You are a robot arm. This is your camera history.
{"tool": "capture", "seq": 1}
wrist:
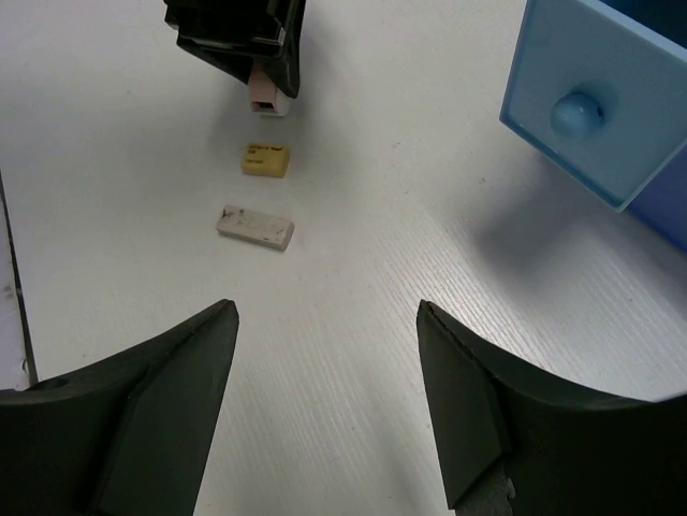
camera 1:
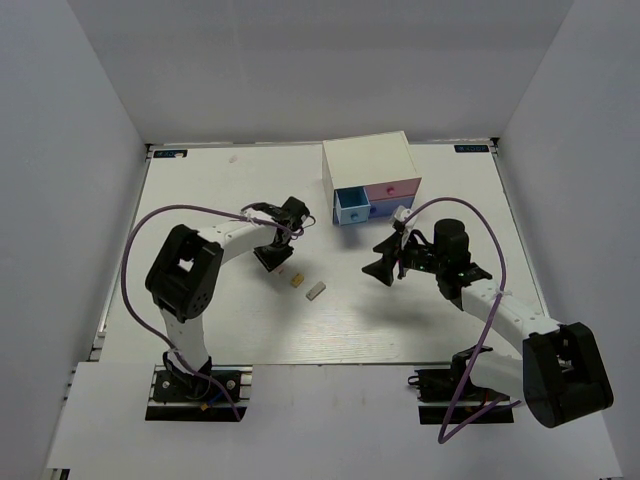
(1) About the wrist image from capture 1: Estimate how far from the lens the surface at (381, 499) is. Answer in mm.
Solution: 231
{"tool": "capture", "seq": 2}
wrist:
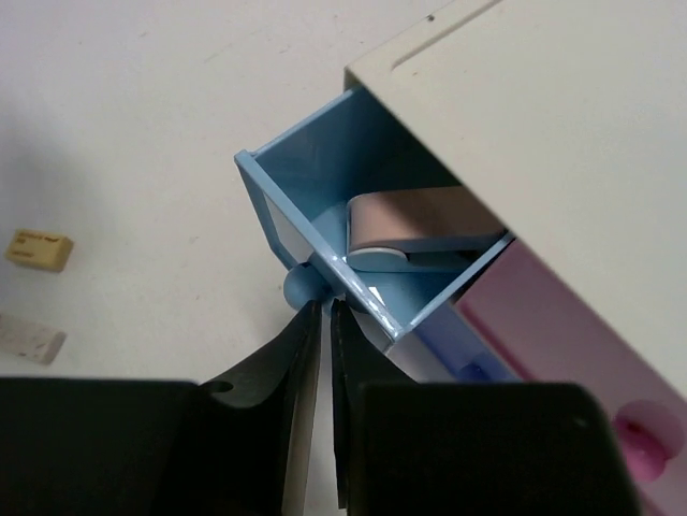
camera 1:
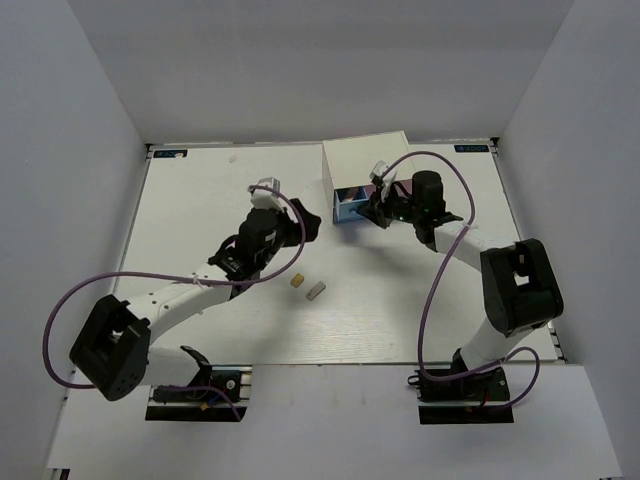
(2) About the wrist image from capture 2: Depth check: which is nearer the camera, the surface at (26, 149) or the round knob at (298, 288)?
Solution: round knob at (298, 288)
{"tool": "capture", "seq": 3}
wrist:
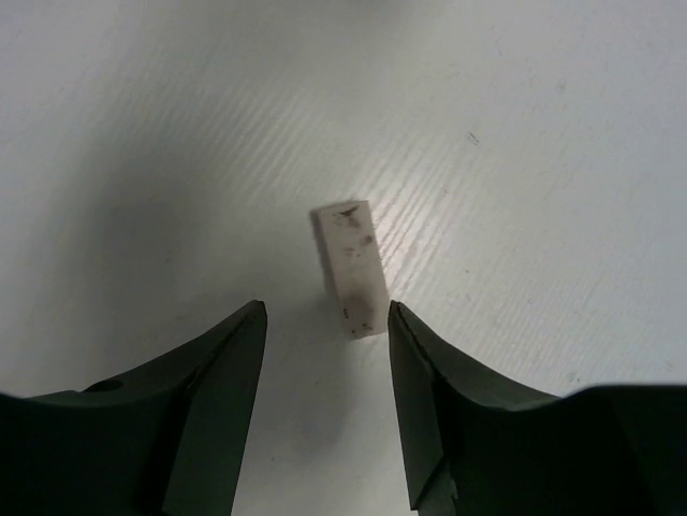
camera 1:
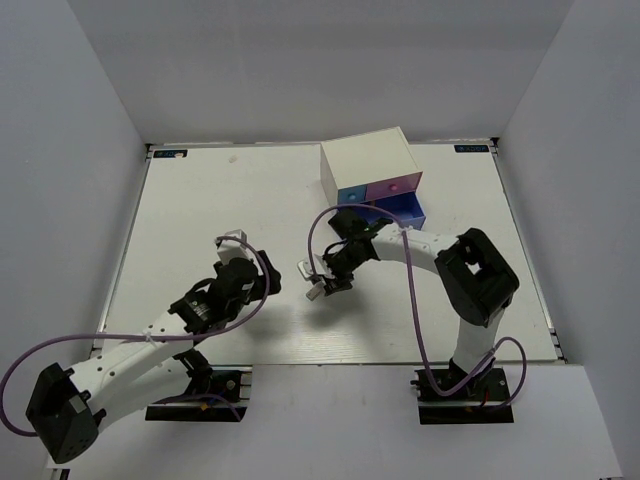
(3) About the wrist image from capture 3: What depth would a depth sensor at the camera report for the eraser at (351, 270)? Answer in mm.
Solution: 167
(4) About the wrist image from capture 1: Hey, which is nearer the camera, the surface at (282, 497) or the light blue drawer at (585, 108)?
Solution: light blue drawer at (585, 108)
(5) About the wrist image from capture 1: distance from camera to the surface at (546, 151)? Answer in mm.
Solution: 201
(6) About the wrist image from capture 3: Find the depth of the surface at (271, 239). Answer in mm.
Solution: 172
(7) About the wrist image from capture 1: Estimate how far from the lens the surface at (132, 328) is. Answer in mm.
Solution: 296
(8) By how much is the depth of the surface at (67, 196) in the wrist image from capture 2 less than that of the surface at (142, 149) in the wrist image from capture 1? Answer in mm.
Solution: 57
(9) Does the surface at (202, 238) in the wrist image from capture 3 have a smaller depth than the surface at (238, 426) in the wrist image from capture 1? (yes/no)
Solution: Yes
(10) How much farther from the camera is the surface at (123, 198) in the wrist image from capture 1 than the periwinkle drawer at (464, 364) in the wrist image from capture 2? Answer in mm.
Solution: 105
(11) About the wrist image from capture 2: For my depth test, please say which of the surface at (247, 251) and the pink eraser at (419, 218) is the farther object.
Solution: surface at (247, 251)
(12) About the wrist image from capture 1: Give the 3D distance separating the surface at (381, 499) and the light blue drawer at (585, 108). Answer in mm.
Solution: 215
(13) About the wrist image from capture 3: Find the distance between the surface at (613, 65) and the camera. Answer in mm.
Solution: 188
